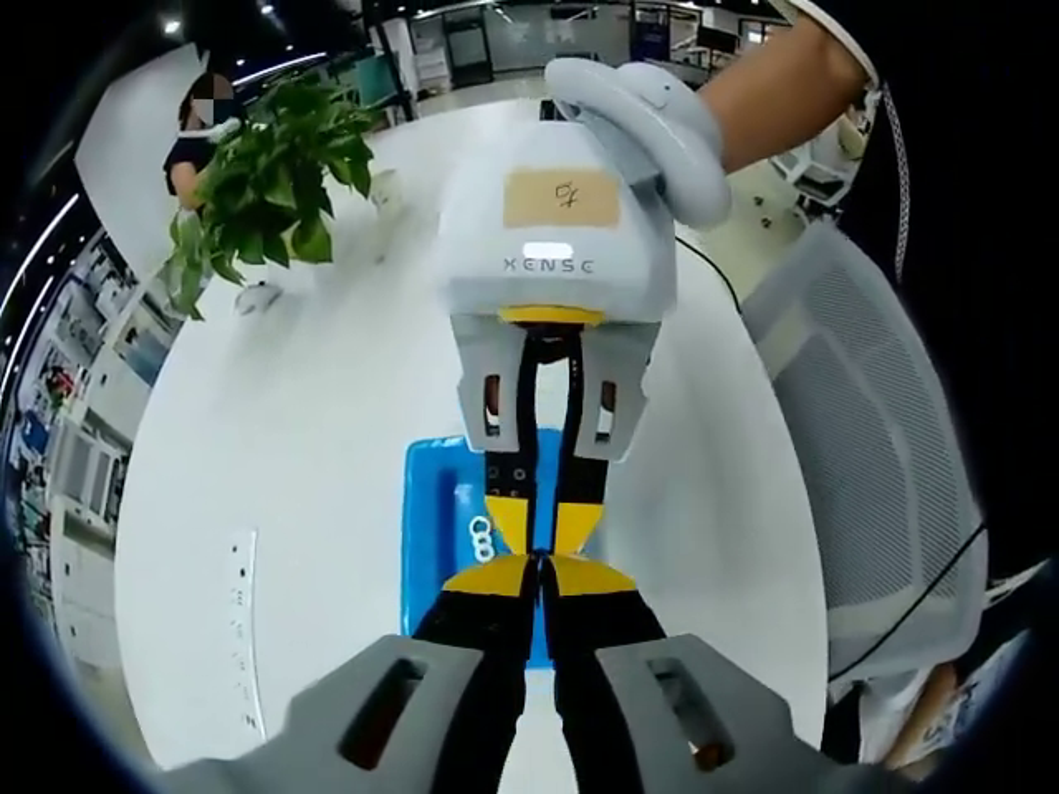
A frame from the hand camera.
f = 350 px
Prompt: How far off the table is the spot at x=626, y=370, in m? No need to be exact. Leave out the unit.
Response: 0.17

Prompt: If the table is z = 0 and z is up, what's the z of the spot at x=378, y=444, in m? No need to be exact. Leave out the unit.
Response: 0.00

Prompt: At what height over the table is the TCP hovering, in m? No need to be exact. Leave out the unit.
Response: 0.15

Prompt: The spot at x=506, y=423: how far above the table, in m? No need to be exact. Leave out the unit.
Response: 0.15

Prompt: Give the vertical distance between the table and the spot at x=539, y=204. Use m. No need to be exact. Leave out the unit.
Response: 0.25

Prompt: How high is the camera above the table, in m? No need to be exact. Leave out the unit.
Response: 0.28

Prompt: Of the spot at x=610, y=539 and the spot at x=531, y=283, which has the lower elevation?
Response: spot at x=610, y=539

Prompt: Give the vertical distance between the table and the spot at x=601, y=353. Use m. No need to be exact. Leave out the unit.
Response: 0.17

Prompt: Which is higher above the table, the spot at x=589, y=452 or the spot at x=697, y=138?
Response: spot at x=697, y=138

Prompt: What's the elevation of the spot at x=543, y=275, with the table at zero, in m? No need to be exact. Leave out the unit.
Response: 0.24

